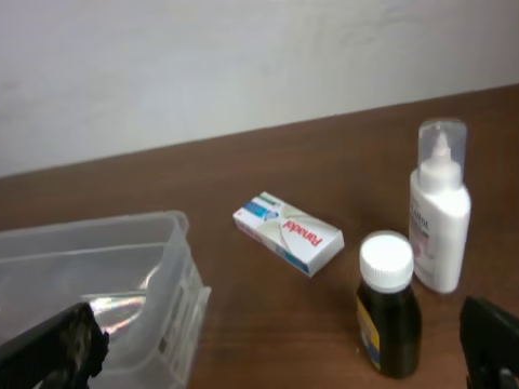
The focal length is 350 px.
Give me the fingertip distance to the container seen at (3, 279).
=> around 17.0 inches
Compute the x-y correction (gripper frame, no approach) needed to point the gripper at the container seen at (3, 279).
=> 11.8 inches to the left, 7.3 inches down
